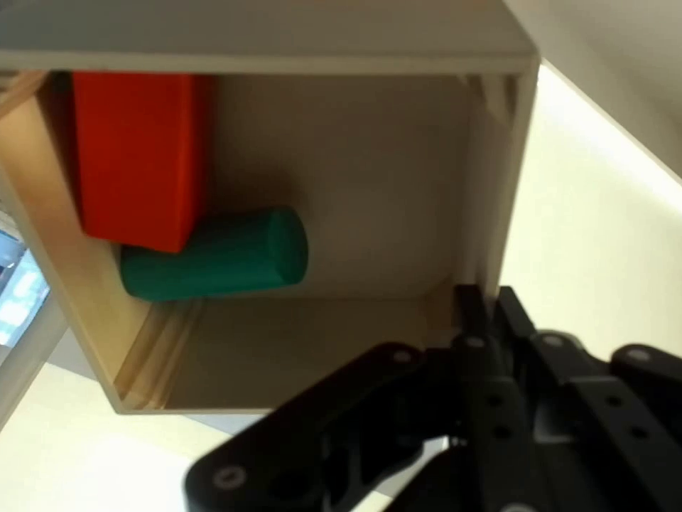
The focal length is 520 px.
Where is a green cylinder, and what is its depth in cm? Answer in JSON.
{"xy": [244, 254], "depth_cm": 18.2}
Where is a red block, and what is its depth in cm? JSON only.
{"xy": [143, 130], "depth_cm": 15.4}
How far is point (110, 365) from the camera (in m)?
0.181
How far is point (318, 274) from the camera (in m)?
0.235
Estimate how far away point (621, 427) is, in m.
0.089
